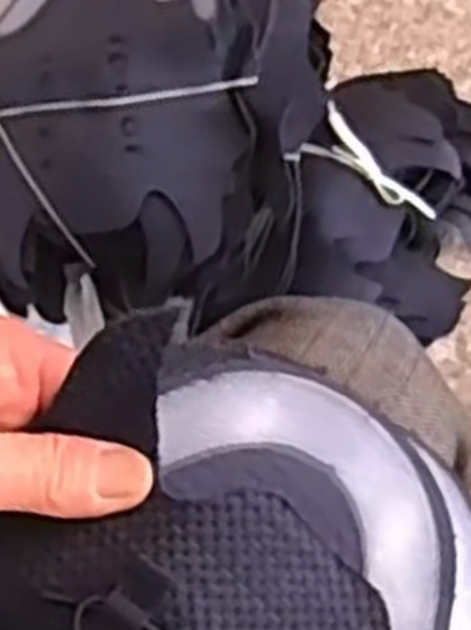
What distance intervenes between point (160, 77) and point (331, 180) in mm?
184

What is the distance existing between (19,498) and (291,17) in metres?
0.60

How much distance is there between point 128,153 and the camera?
758 mm

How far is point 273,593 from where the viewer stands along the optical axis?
30.4cm

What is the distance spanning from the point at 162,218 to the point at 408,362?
1.166 feet

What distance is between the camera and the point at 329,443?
1.199ft

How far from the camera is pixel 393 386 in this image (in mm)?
423

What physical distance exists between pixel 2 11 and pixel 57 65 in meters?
0.11

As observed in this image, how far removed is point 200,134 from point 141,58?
60 mm

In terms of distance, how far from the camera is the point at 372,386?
0.42 meters

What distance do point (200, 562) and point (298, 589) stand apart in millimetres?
29

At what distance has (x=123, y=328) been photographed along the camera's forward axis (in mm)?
298

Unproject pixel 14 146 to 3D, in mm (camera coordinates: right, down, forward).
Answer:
(-150, -112, 782)

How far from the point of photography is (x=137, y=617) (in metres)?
0.29

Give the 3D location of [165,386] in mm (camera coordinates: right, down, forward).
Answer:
(-23, 23, 366)

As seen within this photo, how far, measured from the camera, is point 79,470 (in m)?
0.30

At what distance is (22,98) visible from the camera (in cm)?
77.8

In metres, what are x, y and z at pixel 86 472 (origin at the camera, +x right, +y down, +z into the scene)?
(-0.041, 0.043, 0.304)
